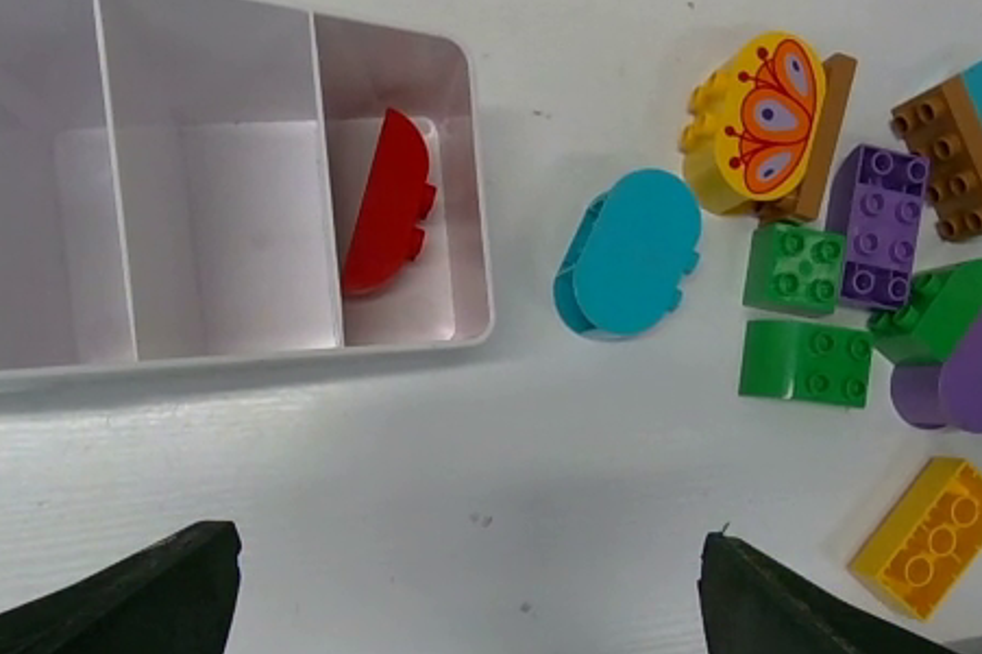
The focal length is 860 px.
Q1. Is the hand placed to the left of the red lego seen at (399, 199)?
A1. No.

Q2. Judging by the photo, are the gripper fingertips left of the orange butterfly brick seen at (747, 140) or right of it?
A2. Left.

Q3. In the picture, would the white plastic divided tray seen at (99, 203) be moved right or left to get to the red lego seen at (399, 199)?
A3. Right.

